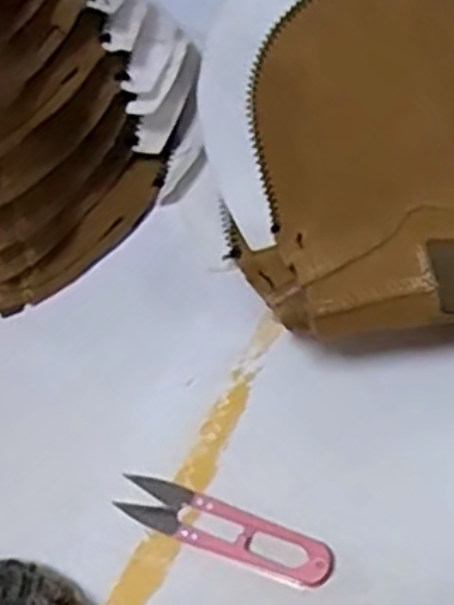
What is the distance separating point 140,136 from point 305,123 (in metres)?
0.104

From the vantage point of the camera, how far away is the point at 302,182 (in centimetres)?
43.3

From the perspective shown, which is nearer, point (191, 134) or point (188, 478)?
point (188, 478)

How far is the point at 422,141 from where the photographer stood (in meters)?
0.413

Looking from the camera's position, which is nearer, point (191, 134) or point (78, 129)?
point (78, 129)

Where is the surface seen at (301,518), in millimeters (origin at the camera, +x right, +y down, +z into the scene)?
(34, 98, 384)

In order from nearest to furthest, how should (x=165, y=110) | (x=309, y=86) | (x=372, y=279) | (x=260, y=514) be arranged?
(x=372, y=279)
(x=260, y=514)
(x=309, y=86)
(x=165, y=110)

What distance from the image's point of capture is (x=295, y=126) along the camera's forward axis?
0.436m

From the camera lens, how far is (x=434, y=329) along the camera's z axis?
41.8 centimetres

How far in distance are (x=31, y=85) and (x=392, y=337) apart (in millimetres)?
214

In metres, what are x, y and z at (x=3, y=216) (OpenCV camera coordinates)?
(-0.109, -0.042, 0.425)

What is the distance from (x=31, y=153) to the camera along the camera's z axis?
426mm

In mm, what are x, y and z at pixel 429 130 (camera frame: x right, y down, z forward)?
(100, -85, 413)

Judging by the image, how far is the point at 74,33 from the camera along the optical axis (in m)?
0.434

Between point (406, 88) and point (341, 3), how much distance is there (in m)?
0.057

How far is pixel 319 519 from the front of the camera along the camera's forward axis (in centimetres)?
38.3

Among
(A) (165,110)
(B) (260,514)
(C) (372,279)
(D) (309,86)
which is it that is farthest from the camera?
(A) (165,110)

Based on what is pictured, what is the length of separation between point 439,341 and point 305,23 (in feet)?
0.591

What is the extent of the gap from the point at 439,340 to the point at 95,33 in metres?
0.238

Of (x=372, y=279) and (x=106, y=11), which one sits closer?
(x=372, y=279)

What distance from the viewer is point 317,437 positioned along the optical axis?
40.3 centimetres

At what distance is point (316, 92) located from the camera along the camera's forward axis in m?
0.427

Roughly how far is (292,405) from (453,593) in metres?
0.114
